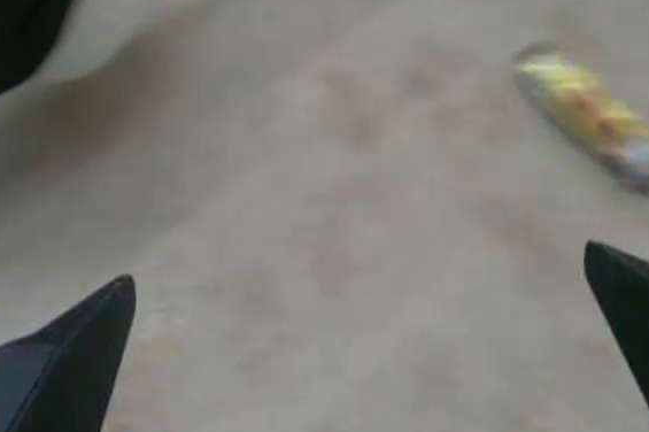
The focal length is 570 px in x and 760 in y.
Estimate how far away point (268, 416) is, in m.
0.471
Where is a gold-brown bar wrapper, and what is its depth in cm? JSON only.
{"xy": [599, 115], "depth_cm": 64.9}
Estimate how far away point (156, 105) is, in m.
0.698
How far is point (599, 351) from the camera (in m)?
0.501
